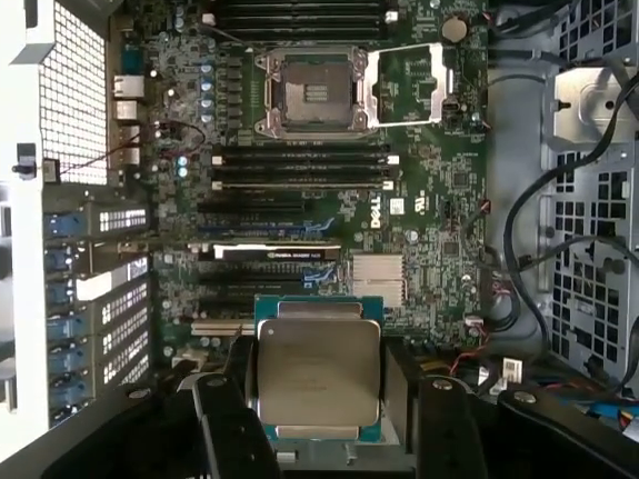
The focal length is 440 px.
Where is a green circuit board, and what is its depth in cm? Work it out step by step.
Position in the image: (262, 98)
Edges: (142, 176), (485, 166)
Size in the image = √((485 - 142)² + (176 - 166)²) = 343 px
Physical size ≈ 29.0 cm
Distance = focal length · physical size / size in the image = 440 · 29.0 / 343 = 37.2 cm
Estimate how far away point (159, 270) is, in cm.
37.9
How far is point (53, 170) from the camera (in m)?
0.24
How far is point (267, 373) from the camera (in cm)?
15.6
